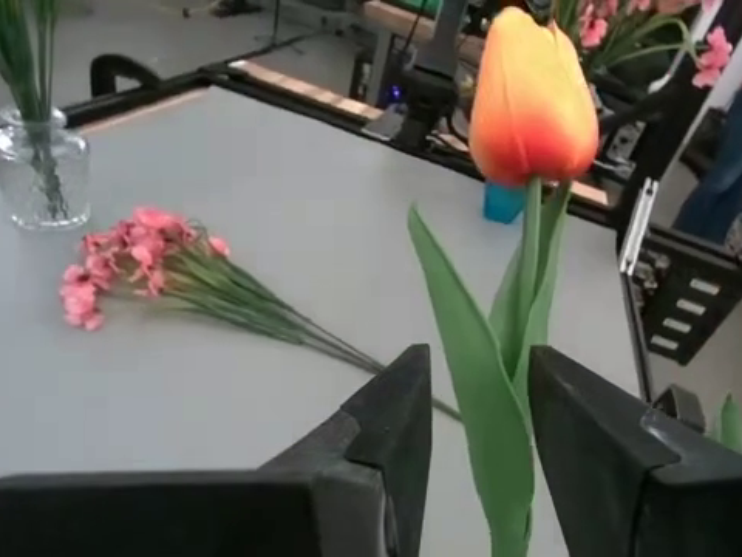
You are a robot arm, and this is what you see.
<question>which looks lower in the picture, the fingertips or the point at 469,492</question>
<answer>The point at 469,492.</answer>
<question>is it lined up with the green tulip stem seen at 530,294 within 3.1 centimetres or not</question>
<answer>yes</answer>
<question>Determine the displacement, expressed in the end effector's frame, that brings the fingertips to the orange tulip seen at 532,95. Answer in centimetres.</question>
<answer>Right: 1.3 centimetres, up: 5.7 centimetres and forward: 3.1 centimetres.</answer>
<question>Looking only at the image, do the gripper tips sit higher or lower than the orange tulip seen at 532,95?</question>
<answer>Lower.</answer>
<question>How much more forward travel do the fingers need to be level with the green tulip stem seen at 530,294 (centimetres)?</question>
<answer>1.7 centimetres.</answer>
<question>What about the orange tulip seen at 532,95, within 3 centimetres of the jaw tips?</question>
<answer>no</answer>
